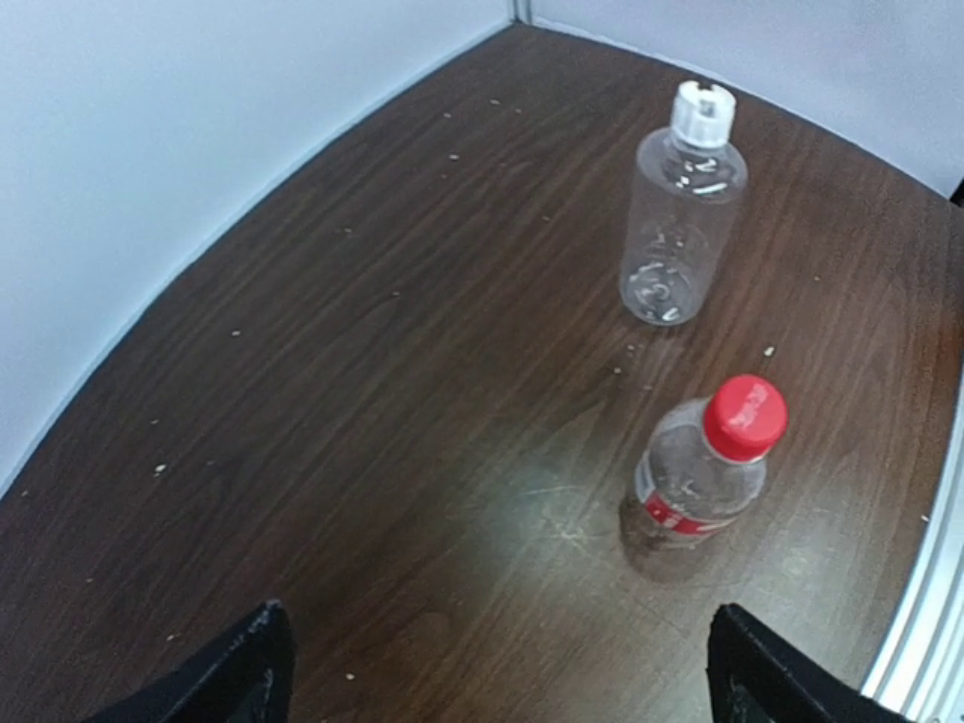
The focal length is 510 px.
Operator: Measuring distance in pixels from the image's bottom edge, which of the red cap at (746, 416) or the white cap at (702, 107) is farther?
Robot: The white cap.
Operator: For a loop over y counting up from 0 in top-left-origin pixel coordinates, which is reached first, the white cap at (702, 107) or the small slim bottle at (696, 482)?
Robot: The white cap.
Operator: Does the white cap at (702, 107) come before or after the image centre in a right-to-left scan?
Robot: Before.
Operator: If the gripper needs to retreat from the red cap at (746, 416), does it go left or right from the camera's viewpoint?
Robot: Left.
